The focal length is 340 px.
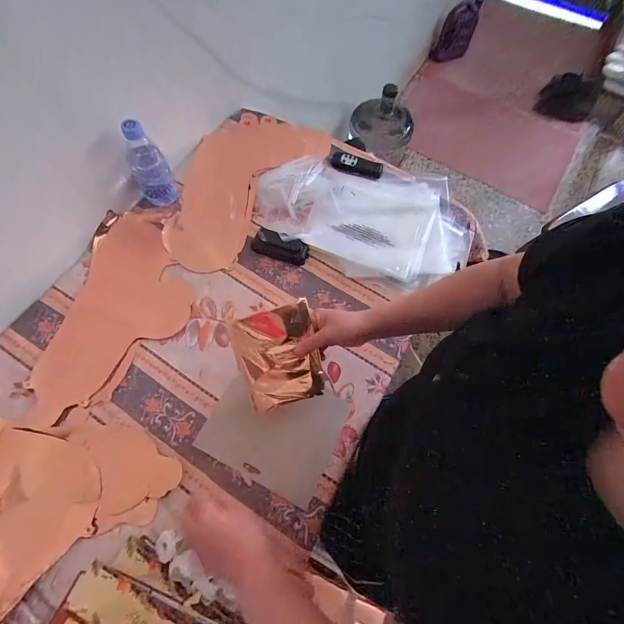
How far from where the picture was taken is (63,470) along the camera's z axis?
18.71 inches

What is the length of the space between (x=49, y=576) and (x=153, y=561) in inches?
5.21

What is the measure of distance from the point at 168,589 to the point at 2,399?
37.0 centimetres

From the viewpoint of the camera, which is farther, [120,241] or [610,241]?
[610,241]

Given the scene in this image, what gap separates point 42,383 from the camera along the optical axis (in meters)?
0.516

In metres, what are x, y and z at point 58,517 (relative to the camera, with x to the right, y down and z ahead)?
(-0.342, 0.277, 0.452)

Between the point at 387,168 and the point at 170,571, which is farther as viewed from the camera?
the point at 387,168

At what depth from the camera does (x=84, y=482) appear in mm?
474

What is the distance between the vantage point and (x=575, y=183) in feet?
5.427

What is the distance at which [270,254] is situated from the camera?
2.084ft

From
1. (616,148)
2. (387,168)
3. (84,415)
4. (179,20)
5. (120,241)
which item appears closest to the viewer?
(179,20)

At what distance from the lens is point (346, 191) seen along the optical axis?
2.267 ft

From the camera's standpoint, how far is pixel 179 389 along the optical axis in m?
0.535

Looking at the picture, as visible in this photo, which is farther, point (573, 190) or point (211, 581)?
point (573, 190)

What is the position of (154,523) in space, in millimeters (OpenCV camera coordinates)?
(-214, 287, 455)

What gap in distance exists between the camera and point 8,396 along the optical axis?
507mm

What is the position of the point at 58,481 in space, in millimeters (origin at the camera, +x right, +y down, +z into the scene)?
(-355, 237, 469)

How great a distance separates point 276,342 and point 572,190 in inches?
77.11

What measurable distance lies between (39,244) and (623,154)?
2.360 metres

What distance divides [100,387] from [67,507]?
0.162 metres

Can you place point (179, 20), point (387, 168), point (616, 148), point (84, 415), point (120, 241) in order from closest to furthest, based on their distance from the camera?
1. point (179, 20)
2. point (84, 415)
3. point (120, 241)
4. point (387, 168)
5. point (616, 148)

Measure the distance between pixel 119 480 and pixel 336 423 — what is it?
32.5 centimetres

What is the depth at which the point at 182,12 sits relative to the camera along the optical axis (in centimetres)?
39.1
